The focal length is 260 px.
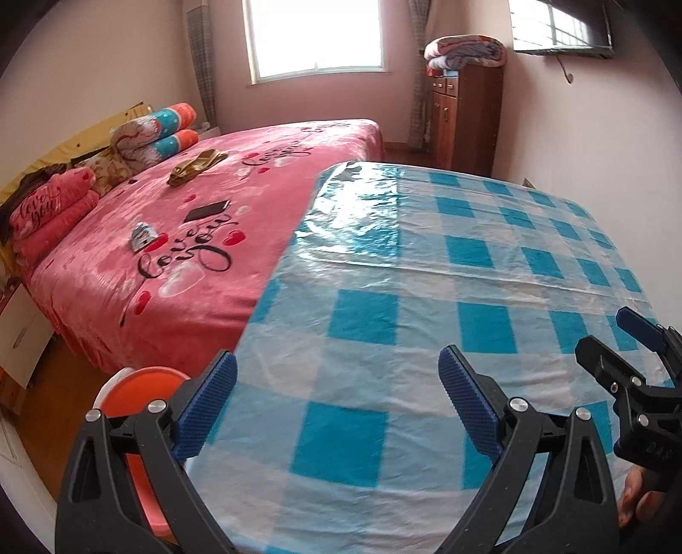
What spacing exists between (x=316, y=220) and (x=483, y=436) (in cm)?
31.1

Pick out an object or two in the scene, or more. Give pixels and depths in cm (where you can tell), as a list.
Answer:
- wooden cabinet [465,119]: 126.8 cm
- pink bed [239,272]: 43.7 cm
- orange basin [141,388]: 26.7 cm
- white nightstand [17,333]
- dark phone [207,210]: 66.9 cm
- small blue-white packet [143,236]: 59.3 cm

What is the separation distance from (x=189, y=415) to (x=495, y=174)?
73.95 inches

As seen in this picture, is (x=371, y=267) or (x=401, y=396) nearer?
(x=401, y=396)

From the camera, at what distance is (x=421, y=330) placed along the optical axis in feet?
0.692

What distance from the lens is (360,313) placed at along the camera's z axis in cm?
22.8

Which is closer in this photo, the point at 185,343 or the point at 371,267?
the point at 371,267

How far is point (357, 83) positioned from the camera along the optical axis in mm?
2082

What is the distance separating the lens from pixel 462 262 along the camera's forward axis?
0.271 metres

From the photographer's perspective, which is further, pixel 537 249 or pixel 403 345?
pixel 537 249

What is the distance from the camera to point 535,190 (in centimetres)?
43.1

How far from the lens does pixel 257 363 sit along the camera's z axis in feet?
0.632

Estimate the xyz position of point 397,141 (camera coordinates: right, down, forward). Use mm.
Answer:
(640, -1438, 2434)

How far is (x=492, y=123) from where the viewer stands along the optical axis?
1.236 metres

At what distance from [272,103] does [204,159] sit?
6.153 feet

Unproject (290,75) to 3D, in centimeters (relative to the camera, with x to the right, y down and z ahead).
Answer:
(-49.7, -214.4, 211.5)

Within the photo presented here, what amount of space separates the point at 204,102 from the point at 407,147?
2358 millimetres

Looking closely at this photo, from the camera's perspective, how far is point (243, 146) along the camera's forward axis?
3.958ft
